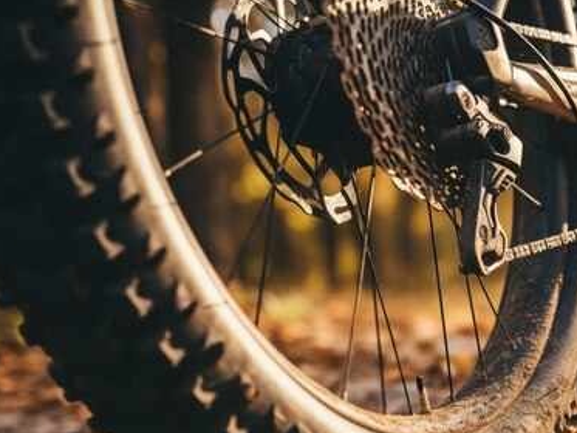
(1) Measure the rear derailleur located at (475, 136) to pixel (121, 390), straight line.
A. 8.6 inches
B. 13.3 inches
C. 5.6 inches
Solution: B
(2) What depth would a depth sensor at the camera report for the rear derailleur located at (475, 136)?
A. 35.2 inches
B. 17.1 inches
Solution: A
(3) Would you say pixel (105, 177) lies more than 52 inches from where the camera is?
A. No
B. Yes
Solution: A
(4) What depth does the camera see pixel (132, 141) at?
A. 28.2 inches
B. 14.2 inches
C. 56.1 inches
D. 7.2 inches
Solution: A
